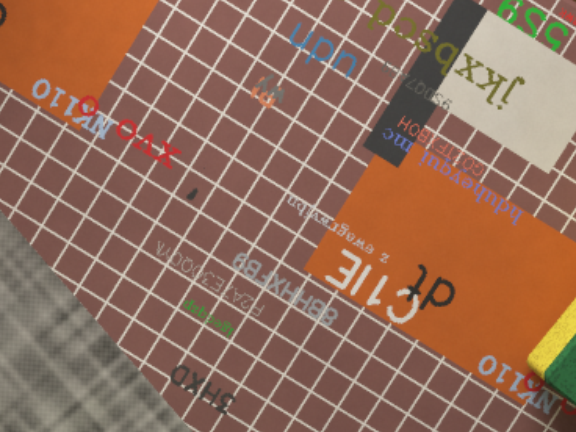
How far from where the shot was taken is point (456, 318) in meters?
0.568

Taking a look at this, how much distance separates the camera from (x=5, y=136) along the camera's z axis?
1.833 feet

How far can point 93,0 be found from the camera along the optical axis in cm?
55.6

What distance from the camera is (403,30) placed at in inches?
22.07

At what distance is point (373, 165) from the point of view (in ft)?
1.849

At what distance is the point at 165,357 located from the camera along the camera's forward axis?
0.566m

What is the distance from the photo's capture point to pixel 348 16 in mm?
560
